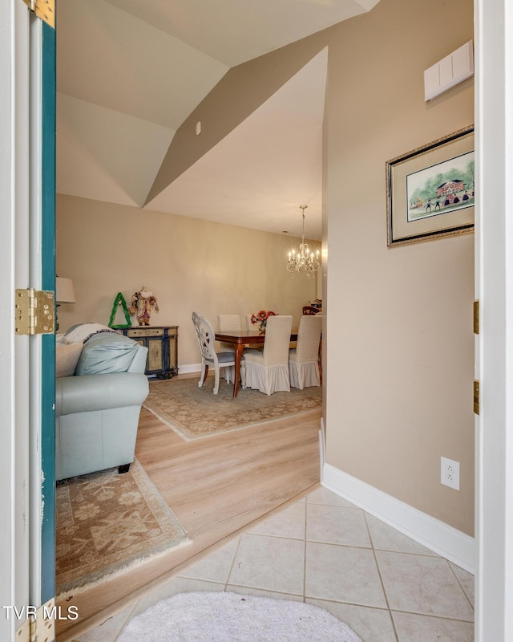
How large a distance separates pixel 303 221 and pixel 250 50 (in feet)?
10.5

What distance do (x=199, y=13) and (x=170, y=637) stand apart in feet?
12.2

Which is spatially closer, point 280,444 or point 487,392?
point 487,392

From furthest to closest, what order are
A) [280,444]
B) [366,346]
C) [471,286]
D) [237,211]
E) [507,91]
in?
[237,211], [280,444], [366,346], [471,286], [507,91]

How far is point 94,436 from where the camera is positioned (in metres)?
1.89

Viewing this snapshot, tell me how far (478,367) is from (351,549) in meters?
1.18

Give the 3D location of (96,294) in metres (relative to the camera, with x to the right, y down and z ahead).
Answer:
(-2.48, -0.40, 4.80)

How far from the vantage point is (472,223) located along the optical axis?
4.07 feet

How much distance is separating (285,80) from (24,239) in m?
2.40

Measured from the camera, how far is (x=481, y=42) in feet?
2.02

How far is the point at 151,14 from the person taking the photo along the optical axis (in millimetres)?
2605

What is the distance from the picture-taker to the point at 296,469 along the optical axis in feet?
6.84

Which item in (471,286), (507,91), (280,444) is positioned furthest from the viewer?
(280,444)

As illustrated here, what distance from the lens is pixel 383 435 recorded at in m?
1.59

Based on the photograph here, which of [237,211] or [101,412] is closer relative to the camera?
[101,412]

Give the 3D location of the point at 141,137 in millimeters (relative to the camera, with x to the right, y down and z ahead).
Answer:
(-1589, -2529, 4270)

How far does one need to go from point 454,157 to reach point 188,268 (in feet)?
15.7

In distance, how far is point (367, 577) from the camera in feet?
4.02

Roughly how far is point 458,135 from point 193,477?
7.46 ft

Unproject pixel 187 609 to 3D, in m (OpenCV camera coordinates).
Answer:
(-0.24, 1.00, 1.07)

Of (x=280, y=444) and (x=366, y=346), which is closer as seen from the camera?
(x=366, y=346)

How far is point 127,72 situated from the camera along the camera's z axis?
128 inches

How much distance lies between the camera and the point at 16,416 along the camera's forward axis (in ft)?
2.35
